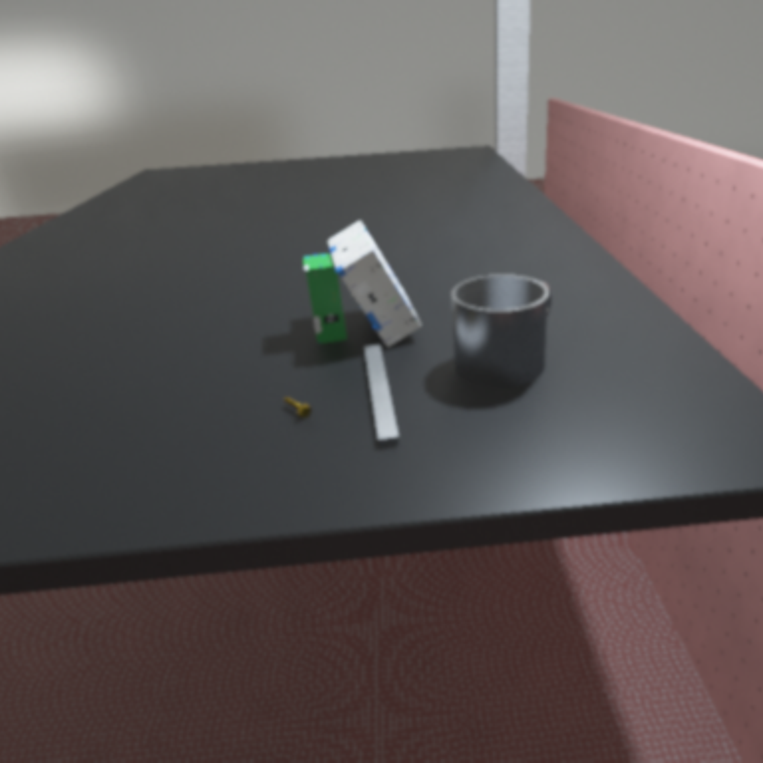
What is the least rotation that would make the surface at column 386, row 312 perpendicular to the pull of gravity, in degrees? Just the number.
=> 90
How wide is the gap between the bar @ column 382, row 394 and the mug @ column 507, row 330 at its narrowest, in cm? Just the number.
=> 6.9
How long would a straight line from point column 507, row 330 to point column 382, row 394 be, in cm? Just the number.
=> 12.5
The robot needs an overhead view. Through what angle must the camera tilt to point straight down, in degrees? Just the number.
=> 60
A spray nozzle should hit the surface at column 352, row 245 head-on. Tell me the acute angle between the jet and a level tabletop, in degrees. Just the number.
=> 65
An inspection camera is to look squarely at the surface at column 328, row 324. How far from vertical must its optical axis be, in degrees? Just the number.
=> 90
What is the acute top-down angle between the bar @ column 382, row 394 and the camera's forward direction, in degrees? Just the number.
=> 2
